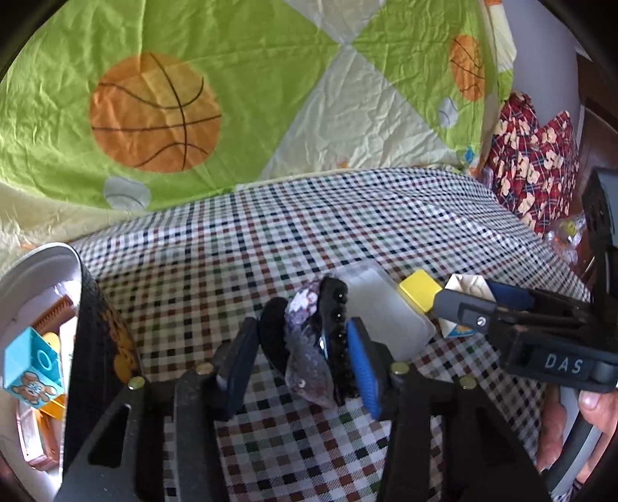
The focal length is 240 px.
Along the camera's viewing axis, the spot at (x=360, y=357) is 8.9 cm out.
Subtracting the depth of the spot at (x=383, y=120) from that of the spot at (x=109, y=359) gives -21.7 cm.
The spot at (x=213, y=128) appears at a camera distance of 22.9 cm.
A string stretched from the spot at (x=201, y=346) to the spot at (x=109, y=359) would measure 6.7 cm.
